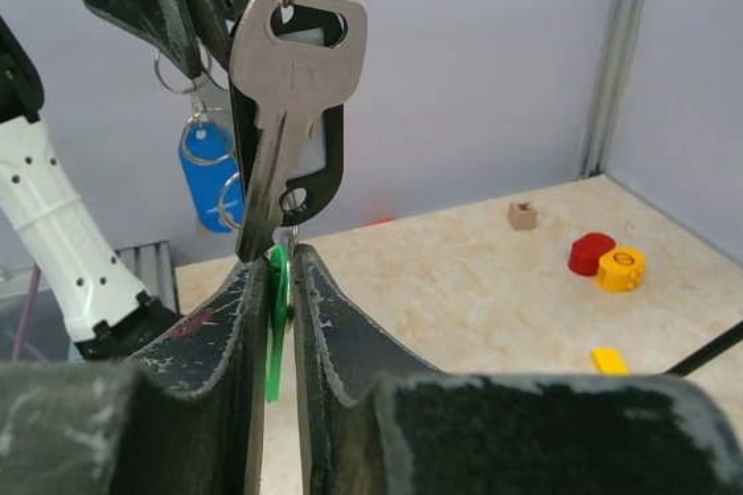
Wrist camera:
<question>Moving the blue-tagged key at (209, 167) which way, right or left, would make it less off-centre in the picture?</question>
<answer>right</answer>
<question>Suppose a lens blur is added that grows stronger with distance from the camera. Which of the blue-tagged key at (209, 167) or the silver key at (299, 78) would be more blurred?</question>
<answer>the blue-tagged key</answer>
<question>If arms enter from the left and right edges of the photo and the nearer arm always does the grasp, should the right arm take the blue-tagged key at (209, 167)?</question>
<answer>no</answer>
<question>In image coordinates where y increases downward, which object has the bigger y value: the blue-tagged key at (209, 167) or the silver key at (299, 78)?</question>
<answer>the blue-tagged key</answer>
